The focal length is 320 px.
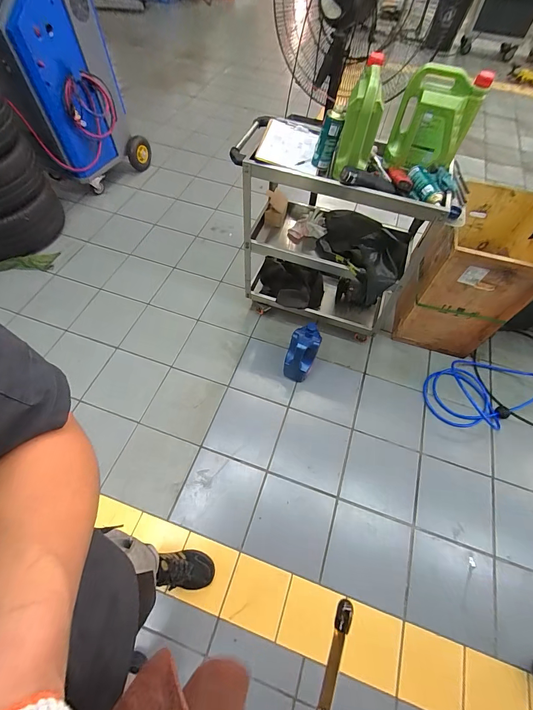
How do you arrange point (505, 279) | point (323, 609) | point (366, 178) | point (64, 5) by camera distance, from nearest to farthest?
point (366, 178) → point (323, 609) → point (505, 279) → point (64, 5)

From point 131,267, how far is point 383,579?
2.139 meters

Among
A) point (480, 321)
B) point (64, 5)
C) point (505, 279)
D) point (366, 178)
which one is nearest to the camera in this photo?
point (366, 178)

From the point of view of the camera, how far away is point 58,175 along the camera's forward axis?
87.82 inches

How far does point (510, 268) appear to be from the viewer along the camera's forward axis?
4.051ft

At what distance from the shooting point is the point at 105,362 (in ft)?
5.196

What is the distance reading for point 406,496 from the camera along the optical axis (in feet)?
4.525

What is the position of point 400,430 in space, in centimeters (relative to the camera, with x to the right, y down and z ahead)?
(67.5, 38.1, 158.7)

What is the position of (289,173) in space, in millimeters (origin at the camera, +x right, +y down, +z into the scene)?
(78, -624, 1086)

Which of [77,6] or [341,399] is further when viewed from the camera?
[77,6]

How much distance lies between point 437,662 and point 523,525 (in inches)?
26.44

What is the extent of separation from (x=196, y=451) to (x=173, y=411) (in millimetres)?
235

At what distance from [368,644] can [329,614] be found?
0.545 feet

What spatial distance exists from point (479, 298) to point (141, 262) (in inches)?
75.25

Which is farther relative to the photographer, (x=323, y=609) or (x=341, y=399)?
(x=341, y=399)

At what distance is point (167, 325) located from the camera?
5.866 ft

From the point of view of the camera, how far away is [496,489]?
1.466 meters

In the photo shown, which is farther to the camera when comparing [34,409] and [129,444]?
[129,444]

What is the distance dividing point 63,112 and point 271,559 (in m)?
2.643

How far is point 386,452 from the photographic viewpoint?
1.455 meters

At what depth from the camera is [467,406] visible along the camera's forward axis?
1599 mm

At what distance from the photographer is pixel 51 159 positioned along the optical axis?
2.089 metres

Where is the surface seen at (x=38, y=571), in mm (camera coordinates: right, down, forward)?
(-125, 118, 173)
